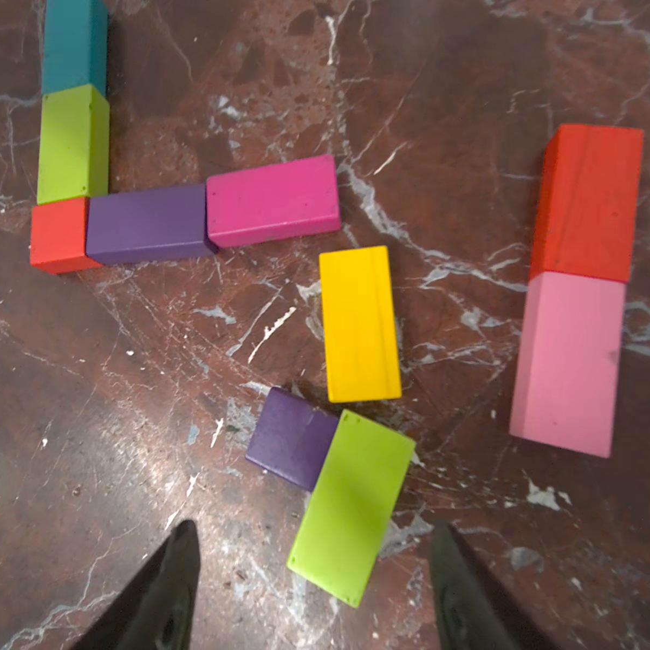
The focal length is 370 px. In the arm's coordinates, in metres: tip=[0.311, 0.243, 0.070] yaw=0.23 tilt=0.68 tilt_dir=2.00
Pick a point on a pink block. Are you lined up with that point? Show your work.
Pink block: at (563, 404)
Where the gripper would land, going straight down: (332, 493)
Offset right in the image ≈ 0.084 m
Offset up in the image ≈ 0.032 m
Image right, in the arm's axes = (cos(yaw), sin(yaw)) = (cos(0.23), sin(0.23)) = (0.974, 0.228)
Image up, in the arm's axes = (-sin(yaw), cos(yaw)) = (-0.228, 0.974)
Move = offset right × image right + offset up × image up = 0.084 × (0.974, 0.228) + 0.032 × (-0.228, 0.974) = (0.075, 0.050) m
New position = tip + move = (0.311, 0.243) + (0.075, 0.050) = (0.386, 0.293) m
Distance to move = √(0.075² + 0.050²) = 0.090 m
Lined up (within 0.02 m)? 0.090 ≥ 0.02, so no
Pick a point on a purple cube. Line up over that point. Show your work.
Purple cube: at (296, 427)
Where the gripper would land, going straight down: (332, 493)
Offset right in the image ≈ -0.014 m
Offset up in the image ≈ 0.023 m
Image right, in the arm's axes = (cos(yaw), sin(yaw)) = (cos(0.23), sin(0.23)) = (0.974, 0.228)
Image up, in the arm's axes = (-sin(yaw), cos(yaw)) = (-0.228, 0.974)
Move = offset right × image right + offset up × image up = -0.014 × (0.974, 0.228) + 0.023 × (-0.228, 0.974) = (-0.019, 0.019) m
New position = tip + move = (0.311, 0.243) + (-0.019, 0.019) = (0.292, 0.262) m
Distance to move = √((-0.019)² + 0.019²) = 0.027 m
Lined up to begin with (within 0.02 m)? 0.027 ≥ 0.02, so no
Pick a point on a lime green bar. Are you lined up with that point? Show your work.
Lime green bar: at (353, 497)
Where the gripper would land, going straight down: (332, 493)
Offset right in the image ≈ 0.009 m
Offset up in the image ≈ -0.001 m
Image right, in the arm's axes = (cos(yaw), sin(yaw)) = (cos(0.23), sin(0.23)) = (0.974, 0.228)
Image up, in the arm's axes = (-sin(yaw), cos(yaw)) = (-0.228, 0.974)
Move = offset right × image right + offset up × image up = 0.009 × (0.974, 0.228) + (-0.001) × (-0.228, 0.974) = (0.009, 0.001) m
New position = tip + move = (0.311, 0.243) + (0.009, 0.001) = (0.320, 0.244) m
Distance to move = √(0.009² + 0.001²) = 0.009 m
Lined up (within 0.02 m)? 0.009 < 0.02, so yes
